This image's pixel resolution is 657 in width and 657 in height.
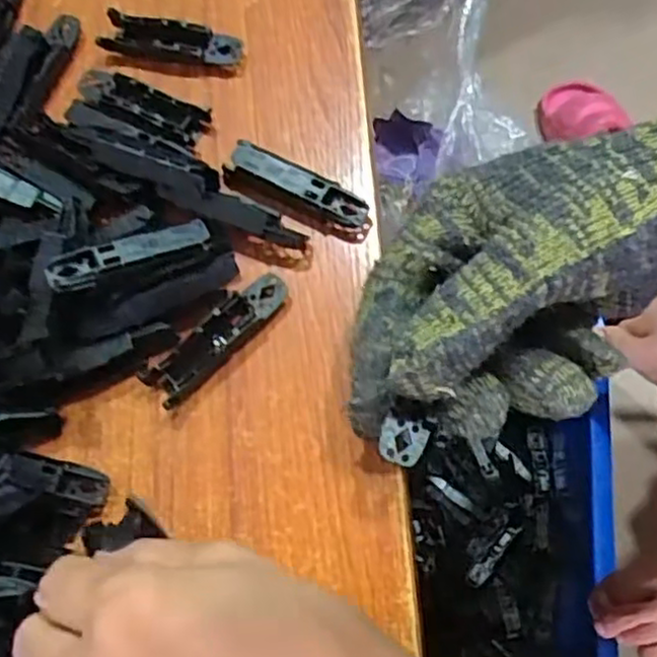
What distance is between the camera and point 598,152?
0.230m

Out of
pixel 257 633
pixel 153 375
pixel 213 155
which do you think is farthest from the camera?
pixel 213 155

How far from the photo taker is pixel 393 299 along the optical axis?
24.6 centimetres

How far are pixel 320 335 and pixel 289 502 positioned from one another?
66 millimetres

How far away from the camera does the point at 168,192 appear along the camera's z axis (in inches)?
11.56

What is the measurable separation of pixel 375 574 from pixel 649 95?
1.003m

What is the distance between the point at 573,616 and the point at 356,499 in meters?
0.469

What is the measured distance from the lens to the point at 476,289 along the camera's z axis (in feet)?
0.740

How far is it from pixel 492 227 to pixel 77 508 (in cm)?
17.9

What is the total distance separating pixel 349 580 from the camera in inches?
9.94

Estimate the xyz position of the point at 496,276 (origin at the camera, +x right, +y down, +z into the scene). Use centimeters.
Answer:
(5.3, -1.6, 22.4)

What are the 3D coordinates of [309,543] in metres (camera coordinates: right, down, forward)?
(-0.007, 0.078, 0.259)

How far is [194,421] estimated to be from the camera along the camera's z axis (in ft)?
0.922

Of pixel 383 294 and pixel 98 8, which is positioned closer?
pixel 383 294

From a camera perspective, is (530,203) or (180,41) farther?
(180,41)

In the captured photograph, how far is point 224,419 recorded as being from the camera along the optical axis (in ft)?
0.916

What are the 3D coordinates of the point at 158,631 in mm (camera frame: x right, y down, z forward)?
(-42, 75, 178)

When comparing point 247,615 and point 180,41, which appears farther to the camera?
point 180,41

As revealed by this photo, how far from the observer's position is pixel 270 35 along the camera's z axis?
0.331 m

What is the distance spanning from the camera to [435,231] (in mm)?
241

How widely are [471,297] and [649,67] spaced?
96.1cm

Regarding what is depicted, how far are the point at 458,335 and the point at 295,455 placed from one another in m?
0.084

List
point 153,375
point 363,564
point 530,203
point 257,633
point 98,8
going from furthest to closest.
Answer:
point 98,8 > point 153,375 > point 363,564 > point 530,203 > point 257,633
